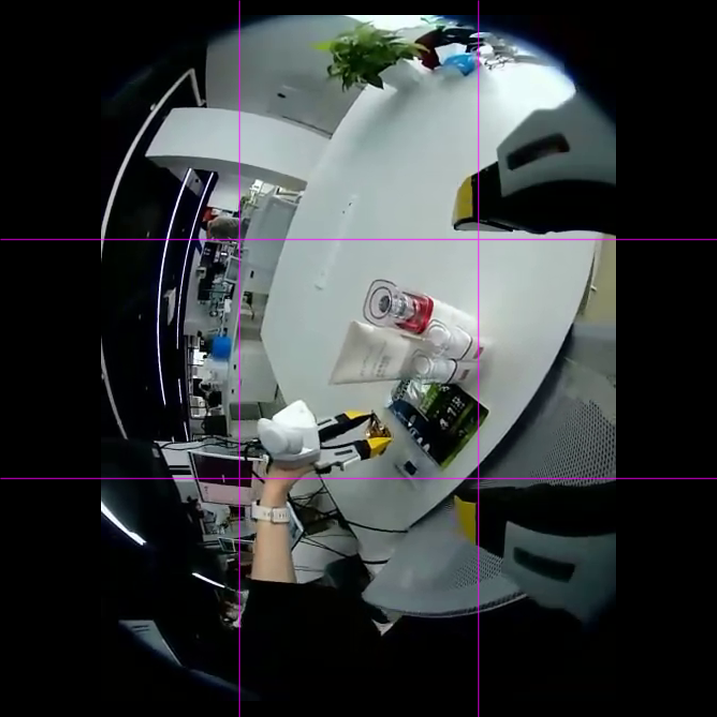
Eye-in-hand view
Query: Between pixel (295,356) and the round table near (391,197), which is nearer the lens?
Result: The round table near (391,197)
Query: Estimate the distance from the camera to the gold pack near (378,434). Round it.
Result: 36 centimeters
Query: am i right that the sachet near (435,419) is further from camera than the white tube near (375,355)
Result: Yep
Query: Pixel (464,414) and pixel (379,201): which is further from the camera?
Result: Pixel (379,201)
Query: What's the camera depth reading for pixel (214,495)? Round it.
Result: 58 centimeters
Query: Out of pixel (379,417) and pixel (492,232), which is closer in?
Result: Pixel (492,232)
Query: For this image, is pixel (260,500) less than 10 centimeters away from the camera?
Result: Nope
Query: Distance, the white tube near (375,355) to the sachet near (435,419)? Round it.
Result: 17 centimeters
